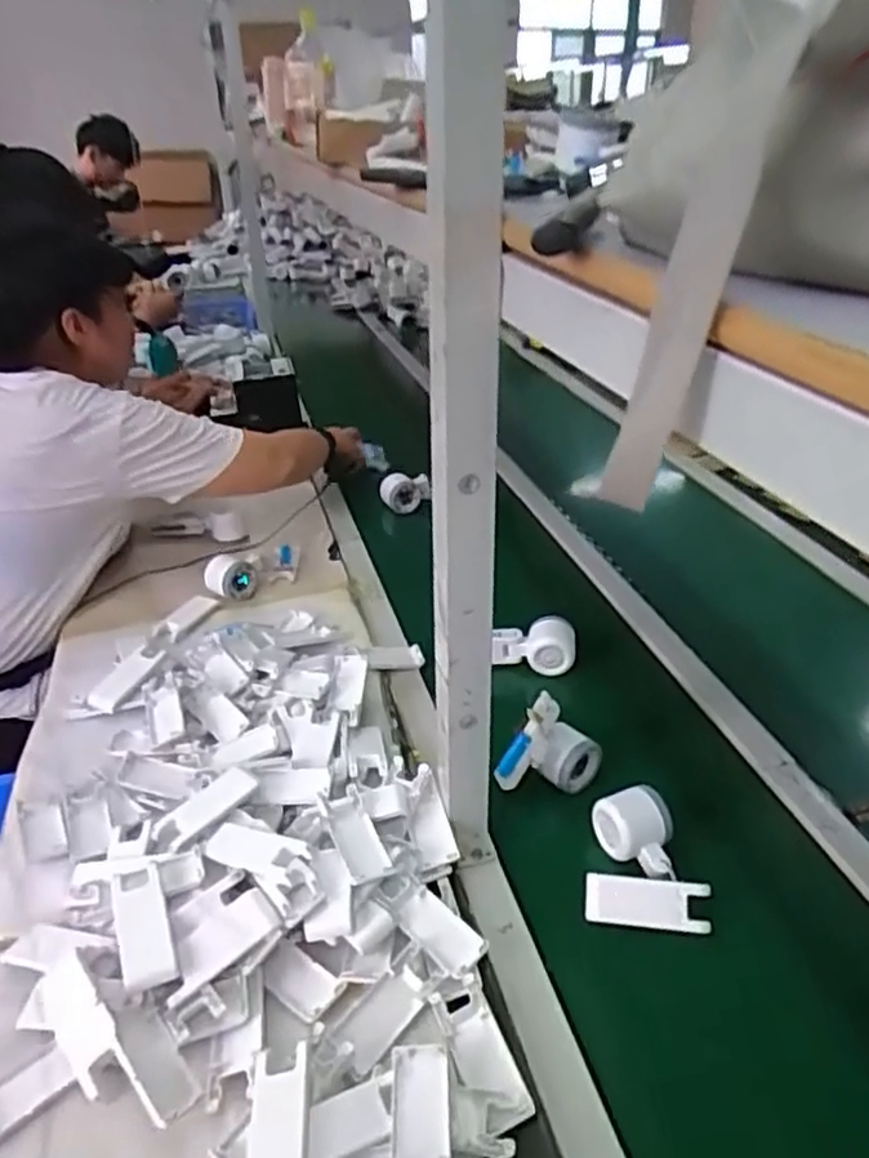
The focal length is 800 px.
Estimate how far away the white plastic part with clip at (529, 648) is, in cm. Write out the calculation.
Endpoints: (492, 646), (576, 646)
True size ≈ 10.5 cm
Size in pixels = 576 - 492 = 84 px
Distance from the camera = focal length · true size / size in pixels = 800 · 10.5 / 84 = 100.0 cm
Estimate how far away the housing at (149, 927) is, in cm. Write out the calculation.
Endpoints: (131, 863), (151, 989)
True size ≈ 10.1 cm
Size in pixels = √((151 - 131)² + (989 - 863)²) = 128 px
Distance from the camera = focal length · true size / size in pixels = 800 · 10.1 / 128 = 63.1 cm
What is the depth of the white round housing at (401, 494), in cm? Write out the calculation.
Endpoints: (379, 494), (430, 494)
True size ≈ 8.8 cm
Size in pixels = 430 - 379 = 51 px
Distance from the camera = focal length · true size / size in pixels = 800 · 8.8 / 51 = 138.0 cm
